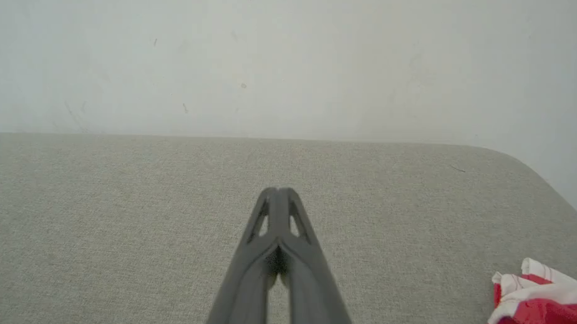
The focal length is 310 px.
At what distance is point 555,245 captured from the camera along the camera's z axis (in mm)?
280

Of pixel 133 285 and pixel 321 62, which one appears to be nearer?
pixel 133 285

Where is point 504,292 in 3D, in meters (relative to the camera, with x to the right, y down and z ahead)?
(0.161, 0.097, 0.219)

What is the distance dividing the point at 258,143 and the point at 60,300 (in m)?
0.30

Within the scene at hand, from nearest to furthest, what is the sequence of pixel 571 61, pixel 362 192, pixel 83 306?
pixel 83 306, pixel 362 192, pixel 571 61

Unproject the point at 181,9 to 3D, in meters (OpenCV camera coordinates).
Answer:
(-0.178, -0.254, 0.518)

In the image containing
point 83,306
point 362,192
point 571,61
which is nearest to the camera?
point 83,306

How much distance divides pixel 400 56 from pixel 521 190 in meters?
0.28

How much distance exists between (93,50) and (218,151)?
1.179ft

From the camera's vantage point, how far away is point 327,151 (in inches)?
16.95

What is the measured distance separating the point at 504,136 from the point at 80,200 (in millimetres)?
668

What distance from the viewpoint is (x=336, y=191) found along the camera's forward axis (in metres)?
0.34

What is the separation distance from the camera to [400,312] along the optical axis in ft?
0.71

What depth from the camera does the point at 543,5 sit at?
0.45m

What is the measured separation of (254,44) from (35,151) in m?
0.38

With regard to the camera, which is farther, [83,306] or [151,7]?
[151,7]

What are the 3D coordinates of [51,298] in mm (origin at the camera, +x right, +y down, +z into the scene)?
(-184, 106, 221)

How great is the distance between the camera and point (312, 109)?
58.0 cm

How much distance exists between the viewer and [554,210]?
33.1 cm

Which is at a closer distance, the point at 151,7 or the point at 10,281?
the point at 10,281

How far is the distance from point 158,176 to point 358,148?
274 millimetres

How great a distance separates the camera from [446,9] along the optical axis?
472mm

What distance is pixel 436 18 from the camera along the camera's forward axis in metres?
0.48
